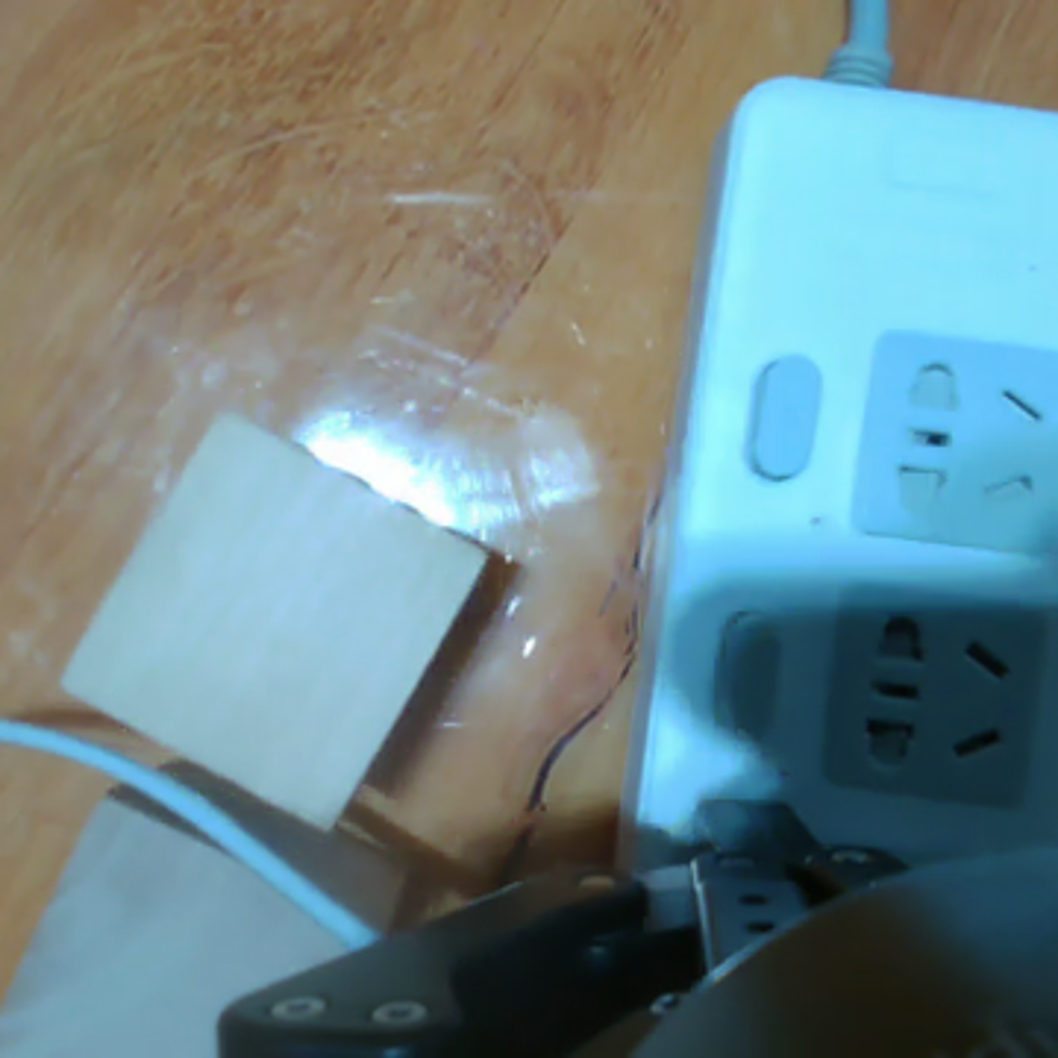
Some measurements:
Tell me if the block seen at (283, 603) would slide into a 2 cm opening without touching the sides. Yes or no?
No.

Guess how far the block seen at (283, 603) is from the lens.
20.5 cm.

